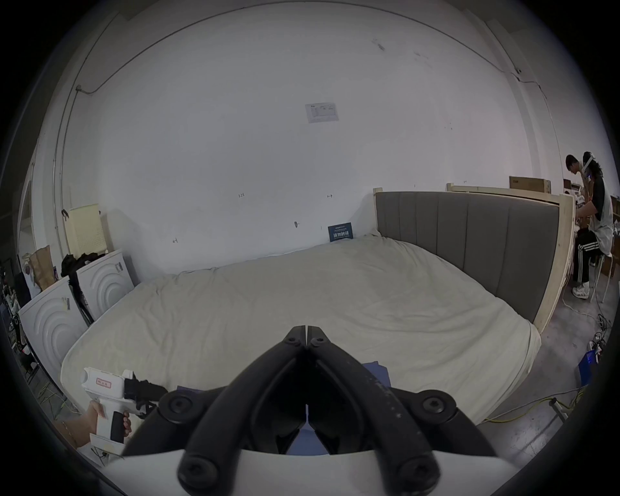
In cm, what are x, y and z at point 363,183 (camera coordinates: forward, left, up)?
(126.2, -39.0, 48.3)

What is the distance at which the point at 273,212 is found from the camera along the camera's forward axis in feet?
4.106

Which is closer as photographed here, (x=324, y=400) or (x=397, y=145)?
(x=324, y=400)

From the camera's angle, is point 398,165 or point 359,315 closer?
point 359,315

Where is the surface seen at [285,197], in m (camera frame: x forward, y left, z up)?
(1.232, 0.174, 0.353)

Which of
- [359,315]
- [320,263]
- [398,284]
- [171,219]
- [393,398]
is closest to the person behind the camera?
[393,398]

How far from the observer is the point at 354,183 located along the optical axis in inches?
49.40

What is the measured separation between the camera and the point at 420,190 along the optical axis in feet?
4.319

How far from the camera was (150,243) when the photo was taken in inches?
46.50

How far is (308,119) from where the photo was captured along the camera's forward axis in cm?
109.8

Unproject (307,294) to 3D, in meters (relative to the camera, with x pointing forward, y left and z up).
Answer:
(0.674, 0.010, -0.172)

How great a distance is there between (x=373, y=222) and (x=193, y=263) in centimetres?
145.2

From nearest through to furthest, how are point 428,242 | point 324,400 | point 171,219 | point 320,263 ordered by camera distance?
point 324,400 → point 428,242 → point 320,263 → point 171,219

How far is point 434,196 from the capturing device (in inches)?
23.96

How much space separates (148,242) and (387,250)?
1.821m

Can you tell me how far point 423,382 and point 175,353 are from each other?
0.667 metres

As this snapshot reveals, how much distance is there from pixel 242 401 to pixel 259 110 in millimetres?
1479

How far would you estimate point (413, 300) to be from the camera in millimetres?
492

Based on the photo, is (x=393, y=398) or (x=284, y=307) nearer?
(x=393, y=398)

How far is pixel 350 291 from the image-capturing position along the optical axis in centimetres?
62.7

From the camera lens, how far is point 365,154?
3.958ft

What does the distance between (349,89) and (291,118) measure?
54.3 centimetres

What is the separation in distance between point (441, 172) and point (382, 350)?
1667mm
